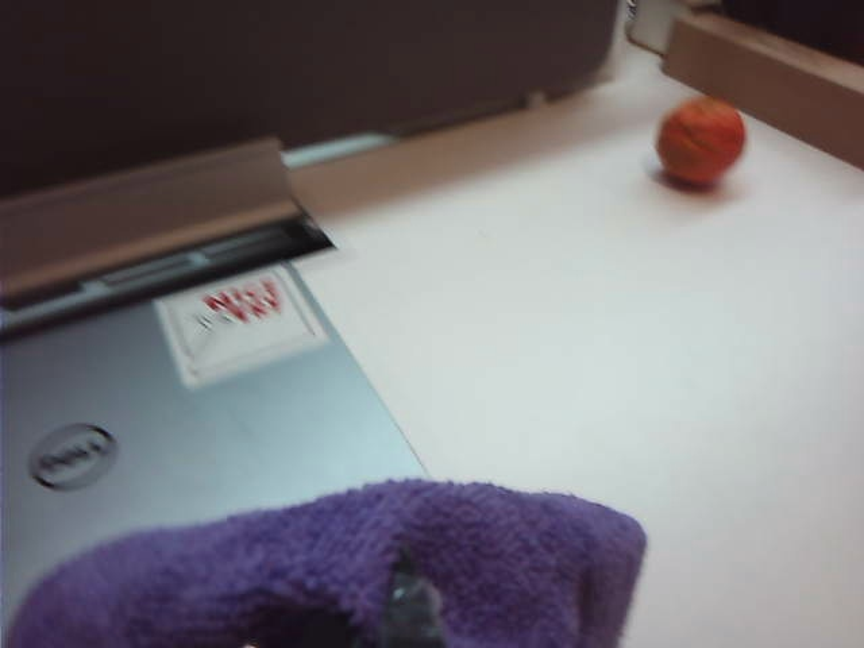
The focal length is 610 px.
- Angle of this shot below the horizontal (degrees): 43 degrees
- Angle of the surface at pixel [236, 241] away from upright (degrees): 84 degrees
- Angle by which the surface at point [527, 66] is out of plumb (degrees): 2 degrees
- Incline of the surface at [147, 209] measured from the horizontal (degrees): 82 degrees
